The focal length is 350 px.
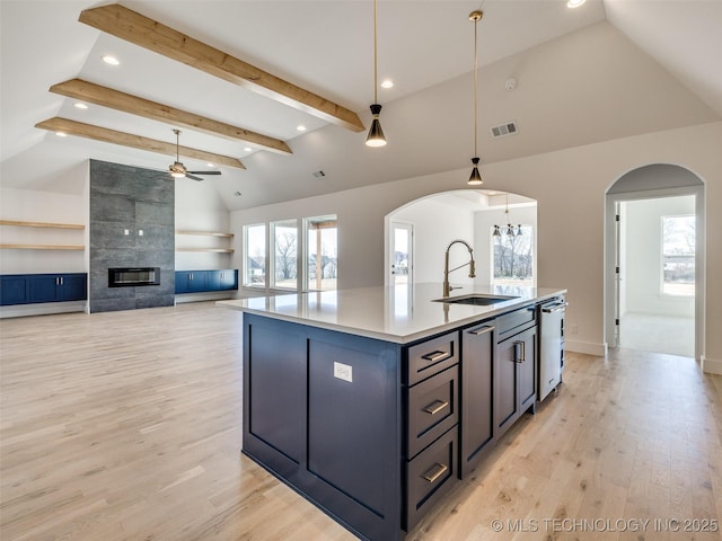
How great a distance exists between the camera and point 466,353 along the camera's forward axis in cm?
179

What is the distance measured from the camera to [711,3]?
2059mm

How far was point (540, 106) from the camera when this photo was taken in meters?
4.12

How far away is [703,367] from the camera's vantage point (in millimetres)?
3781

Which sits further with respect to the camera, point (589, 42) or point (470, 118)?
point (470, 118)

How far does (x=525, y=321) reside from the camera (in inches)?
97.0

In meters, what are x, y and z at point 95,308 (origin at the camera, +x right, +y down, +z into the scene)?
(-5.73, 0.82, 7.56)

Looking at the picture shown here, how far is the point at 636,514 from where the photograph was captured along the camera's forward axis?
1.67 meters

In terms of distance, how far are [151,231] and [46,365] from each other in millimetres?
5034

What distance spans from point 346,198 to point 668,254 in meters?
6.69

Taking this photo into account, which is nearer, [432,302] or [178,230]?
[432,302]

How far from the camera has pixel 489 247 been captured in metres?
10.0

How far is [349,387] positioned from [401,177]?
5.25 m

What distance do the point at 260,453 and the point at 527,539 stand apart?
56.5 inches

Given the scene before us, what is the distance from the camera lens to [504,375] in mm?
2199

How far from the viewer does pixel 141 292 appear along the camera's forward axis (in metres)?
8.20

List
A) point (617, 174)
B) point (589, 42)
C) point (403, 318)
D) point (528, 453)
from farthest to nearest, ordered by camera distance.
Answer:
1. point (617, 174)
2. point (589, 42)
3. point (528, 453)
4. point (403, 318)

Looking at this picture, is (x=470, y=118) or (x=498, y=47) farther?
(x=470, y=118)

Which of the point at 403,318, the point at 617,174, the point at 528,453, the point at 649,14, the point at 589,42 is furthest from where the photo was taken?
the point at 617,174

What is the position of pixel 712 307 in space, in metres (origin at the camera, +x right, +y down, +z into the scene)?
(3.77, 0.39, 3.76)

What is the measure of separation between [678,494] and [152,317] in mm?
7999

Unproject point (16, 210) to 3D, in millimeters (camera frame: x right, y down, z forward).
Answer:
(-7000, -1226, 7113)

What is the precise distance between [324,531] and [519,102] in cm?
458
